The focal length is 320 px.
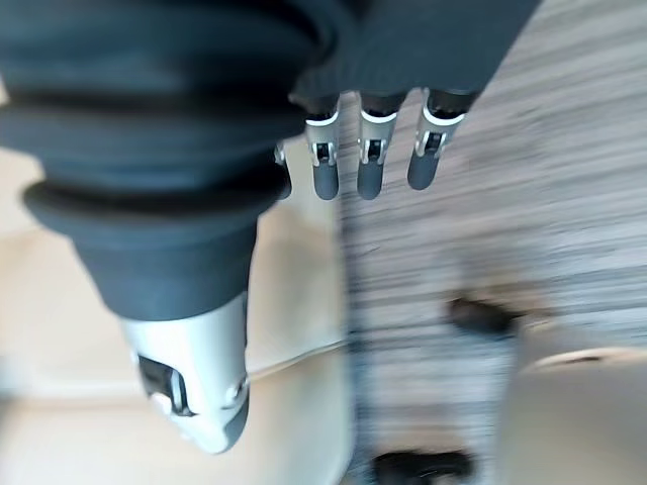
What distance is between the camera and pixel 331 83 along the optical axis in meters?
0.07

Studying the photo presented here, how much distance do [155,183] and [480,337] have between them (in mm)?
645

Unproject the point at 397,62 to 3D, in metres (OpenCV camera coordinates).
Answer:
(0.019, -0.042, 0.068)

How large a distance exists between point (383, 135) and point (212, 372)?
0.412 feet

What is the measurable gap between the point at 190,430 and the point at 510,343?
609 mm

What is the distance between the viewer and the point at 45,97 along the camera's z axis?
4.0cm

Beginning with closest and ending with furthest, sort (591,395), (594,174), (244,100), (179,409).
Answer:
(244,100) → (179,409) → (591,395) → (594,174)

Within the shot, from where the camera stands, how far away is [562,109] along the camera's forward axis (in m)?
0.54

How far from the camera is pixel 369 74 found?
0.234ft

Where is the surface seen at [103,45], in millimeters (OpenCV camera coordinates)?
(-23, -24, 36)

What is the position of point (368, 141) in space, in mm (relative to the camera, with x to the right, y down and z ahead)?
(28, -55, 152)

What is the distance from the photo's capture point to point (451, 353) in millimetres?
598

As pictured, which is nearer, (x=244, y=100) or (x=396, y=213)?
(x=244, y=100)

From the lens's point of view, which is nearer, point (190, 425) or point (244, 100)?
point (244, 100)

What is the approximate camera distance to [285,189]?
78mm

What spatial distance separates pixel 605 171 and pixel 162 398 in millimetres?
698

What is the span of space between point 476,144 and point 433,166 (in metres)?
0.50

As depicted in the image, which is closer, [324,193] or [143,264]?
[143,264]

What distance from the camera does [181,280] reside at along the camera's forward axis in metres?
0.06

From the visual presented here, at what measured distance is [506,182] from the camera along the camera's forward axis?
1.846 ft

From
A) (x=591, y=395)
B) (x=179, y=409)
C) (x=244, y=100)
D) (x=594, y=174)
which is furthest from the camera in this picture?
(x=594, y=174)

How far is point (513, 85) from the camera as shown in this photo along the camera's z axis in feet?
1.85

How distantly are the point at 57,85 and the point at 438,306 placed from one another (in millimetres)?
638
